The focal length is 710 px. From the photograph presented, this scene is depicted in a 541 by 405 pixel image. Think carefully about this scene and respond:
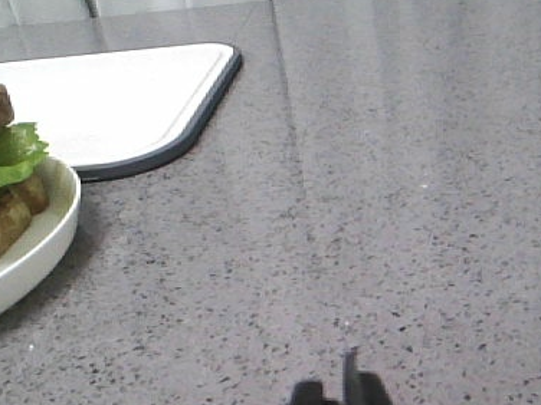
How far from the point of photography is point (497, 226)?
289 mm

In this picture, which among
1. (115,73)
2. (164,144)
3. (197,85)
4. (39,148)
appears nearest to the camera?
(39,148)

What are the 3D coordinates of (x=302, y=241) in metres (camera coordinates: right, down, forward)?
(0.014, 0.017, 0.303)

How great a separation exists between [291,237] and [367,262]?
41 mm

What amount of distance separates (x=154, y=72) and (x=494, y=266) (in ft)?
1.168

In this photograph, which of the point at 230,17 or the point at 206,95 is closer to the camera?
the point at 206,95

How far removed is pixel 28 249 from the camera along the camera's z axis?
1.065 feet

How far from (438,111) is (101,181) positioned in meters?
0.195

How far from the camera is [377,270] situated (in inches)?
10.76

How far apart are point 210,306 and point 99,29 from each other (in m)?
0.541

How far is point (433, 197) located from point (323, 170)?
67mm

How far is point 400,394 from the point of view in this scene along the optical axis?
21.1 centimetres

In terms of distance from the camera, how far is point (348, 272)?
0.276 meters

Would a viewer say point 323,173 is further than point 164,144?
No

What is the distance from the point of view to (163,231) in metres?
0.330

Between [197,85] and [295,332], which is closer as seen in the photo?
[295,332]

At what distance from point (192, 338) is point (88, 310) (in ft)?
0.166

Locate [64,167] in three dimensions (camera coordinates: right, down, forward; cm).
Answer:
(-10.0, -1.7, 35.6)

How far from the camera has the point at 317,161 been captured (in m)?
0.376

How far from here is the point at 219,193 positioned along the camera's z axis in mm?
360

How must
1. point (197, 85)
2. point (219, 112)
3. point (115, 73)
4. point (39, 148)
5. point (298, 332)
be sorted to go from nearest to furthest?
point (298, 332), point (39, 148), point (219, 112), point (197, 85), point (115, 73)

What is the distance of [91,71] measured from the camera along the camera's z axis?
0.576 metres

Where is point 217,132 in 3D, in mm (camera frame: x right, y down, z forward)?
(-31, -42, 436)
